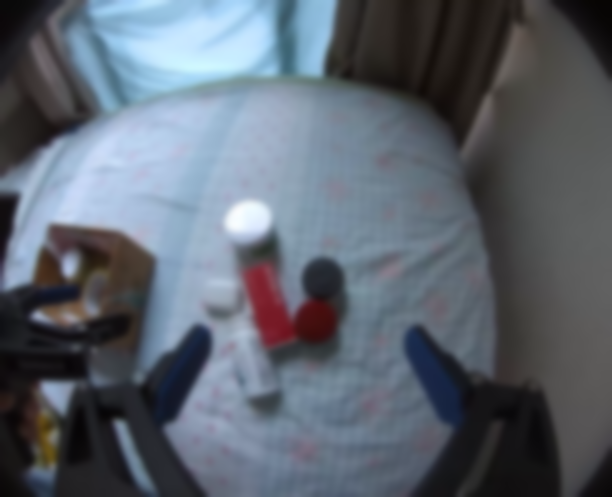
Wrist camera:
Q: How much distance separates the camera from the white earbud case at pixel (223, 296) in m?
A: 0.306 m
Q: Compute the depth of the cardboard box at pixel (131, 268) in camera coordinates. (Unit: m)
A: 0.281 m
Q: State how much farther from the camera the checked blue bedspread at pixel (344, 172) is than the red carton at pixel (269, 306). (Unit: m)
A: 0.106 m
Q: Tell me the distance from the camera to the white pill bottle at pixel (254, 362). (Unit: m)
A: 0.253 m
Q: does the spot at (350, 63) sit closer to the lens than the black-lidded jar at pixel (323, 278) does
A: nope
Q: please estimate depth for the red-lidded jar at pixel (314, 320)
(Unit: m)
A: 0.274 m
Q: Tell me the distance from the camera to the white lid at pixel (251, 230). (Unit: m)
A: 0.299 m
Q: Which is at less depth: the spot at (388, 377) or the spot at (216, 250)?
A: the spot at (388, 377)
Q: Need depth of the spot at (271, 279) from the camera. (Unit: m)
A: 0.289 m
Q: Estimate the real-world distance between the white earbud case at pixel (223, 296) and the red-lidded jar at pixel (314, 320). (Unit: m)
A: 0.131 m
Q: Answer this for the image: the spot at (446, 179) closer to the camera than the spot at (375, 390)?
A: nope
